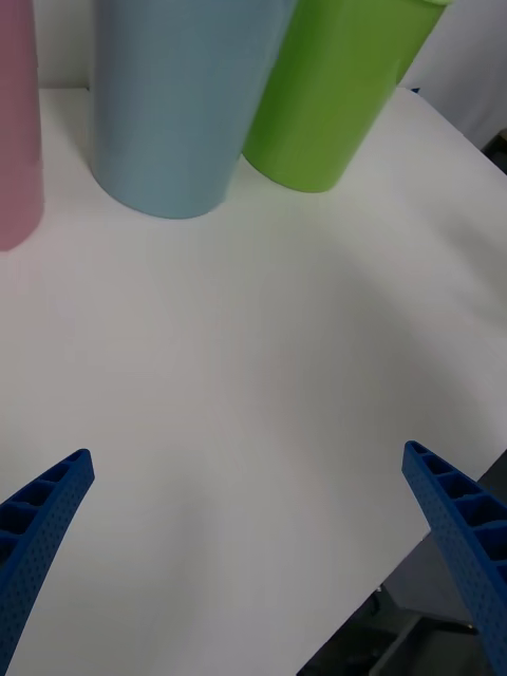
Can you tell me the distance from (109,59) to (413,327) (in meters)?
0.381

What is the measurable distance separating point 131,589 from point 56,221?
1.029ft

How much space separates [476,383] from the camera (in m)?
0.436

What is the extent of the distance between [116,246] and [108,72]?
0.466 feet

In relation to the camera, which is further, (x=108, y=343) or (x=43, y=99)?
(x=43, y=99)

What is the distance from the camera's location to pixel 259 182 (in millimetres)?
517

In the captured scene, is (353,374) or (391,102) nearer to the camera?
(353,374)

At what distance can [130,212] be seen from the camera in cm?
41.9

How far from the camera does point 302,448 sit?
13.08 inches

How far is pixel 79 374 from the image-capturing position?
12.22 inches

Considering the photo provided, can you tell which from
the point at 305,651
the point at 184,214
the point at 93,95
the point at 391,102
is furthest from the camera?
the point at 391,102

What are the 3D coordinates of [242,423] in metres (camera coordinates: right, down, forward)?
(-0.008, 0.065, 0.328)

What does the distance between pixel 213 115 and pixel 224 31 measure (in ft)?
0.211

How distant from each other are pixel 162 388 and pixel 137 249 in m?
0.148

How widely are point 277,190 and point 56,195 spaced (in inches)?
10.07

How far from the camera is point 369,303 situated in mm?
455

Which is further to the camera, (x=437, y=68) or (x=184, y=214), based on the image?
(x=437, y=68)

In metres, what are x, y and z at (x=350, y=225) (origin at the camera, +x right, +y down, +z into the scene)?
(0.125, -0.146, 0.529)

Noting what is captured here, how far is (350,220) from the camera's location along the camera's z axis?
0.537 meters

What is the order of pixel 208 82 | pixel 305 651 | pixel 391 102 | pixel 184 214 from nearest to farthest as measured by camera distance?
pixel 305 651
pixel 208 82
pixel 184 214
pixel 391 102

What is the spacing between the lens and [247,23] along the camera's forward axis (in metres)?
0.290

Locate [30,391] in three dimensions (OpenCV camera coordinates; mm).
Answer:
(-157, 36, 292)

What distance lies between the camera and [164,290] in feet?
1.243
